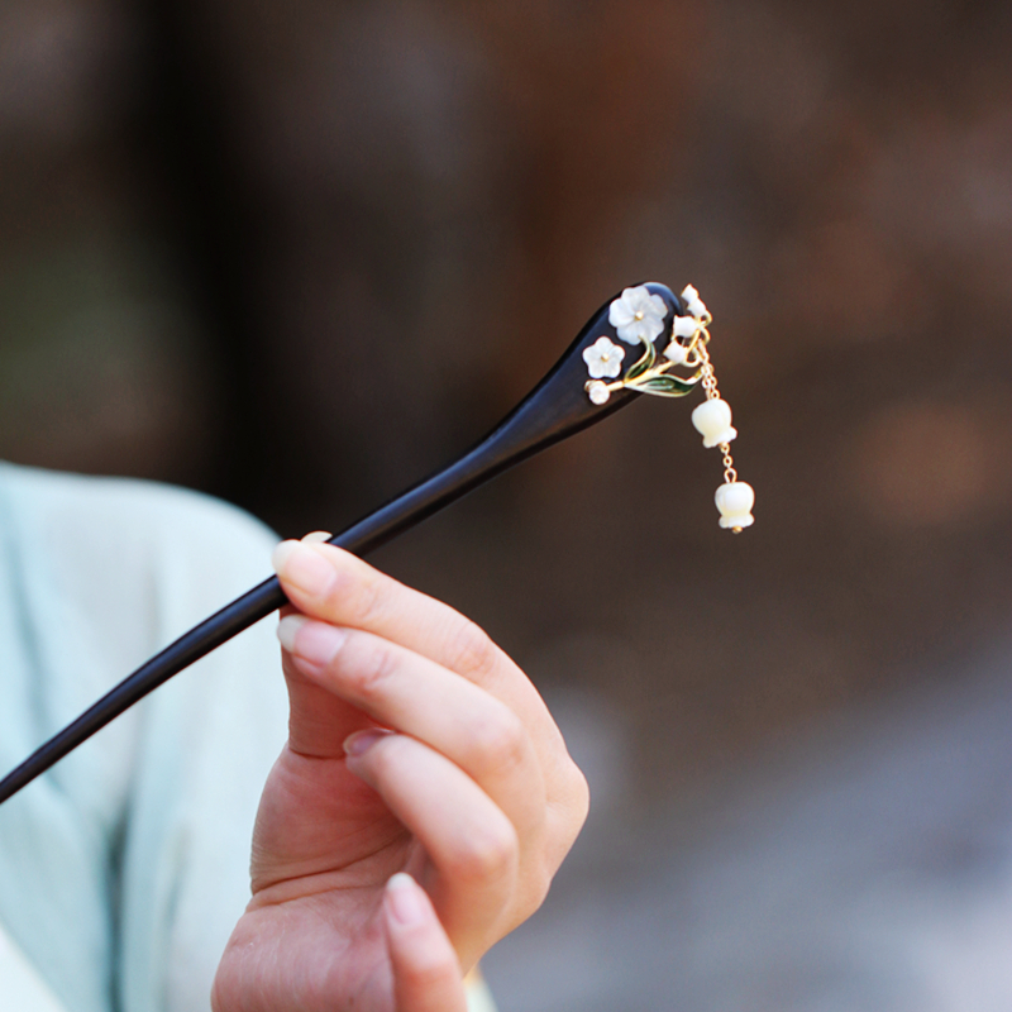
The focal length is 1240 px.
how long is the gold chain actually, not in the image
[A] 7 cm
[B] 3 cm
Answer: B
